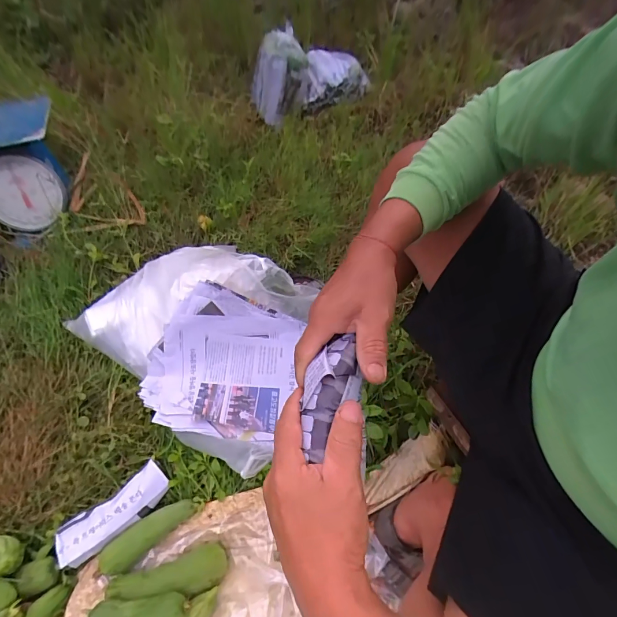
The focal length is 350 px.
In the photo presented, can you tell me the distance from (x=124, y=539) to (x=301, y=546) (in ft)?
1.611

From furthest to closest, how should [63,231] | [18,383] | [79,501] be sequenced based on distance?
[63,231], [18,383], [79,501]

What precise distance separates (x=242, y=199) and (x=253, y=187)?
0.117 metres

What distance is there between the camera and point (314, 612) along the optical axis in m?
0.234

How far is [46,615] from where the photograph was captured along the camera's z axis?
525mm

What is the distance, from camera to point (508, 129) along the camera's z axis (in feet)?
1.145

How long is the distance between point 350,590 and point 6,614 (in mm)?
580

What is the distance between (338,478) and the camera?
0.267 metres

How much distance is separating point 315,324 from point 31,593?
25.07 inches

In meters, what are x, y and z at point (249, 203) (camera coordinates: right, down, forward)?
(-0.169, -0.299, 0.997)

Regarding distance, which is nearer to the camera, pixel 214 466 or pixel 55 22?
pixel 214 466

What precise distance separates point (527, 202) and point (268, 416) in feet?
3.528

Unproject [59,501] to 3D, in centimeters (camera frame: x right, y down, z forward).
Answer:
(-45.3, 35.0, 63.5)

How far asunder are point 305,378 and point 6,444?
74.7 cm

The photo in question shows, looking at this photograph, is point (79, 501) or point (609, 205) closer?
point (79, 501)

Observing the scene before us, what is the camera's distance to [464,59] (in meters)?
1.440

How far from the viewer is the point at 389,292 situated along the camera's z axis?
323 millimetres

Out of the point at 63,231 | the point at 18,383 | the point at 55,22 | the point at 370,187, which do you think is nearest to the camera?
the point at 18,383

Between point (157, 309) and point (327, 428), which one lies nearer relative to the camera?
point (327, 428)

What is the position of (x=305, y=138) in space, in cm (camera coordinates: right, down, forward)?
(-1.1, -58.2, 119.3)

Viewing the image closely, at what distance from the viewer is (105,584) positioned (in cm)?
57.0

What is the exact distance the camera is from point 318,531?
0.813 feet

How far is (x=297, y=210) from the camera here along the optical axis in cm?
100.7
